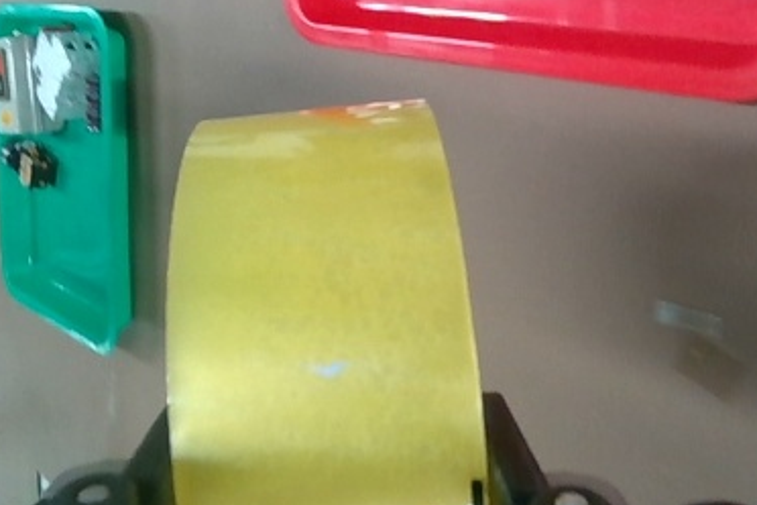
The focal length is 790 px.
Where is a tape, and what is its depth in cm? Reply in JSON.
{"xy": [322, 361], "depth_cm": 13.2}
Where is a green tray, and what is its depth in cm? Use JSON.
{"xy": [64, 231], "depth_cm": 85.2}
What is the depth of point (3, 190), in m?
0.89
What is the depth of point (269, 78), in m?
0.59
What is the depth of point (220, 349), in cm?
13.4
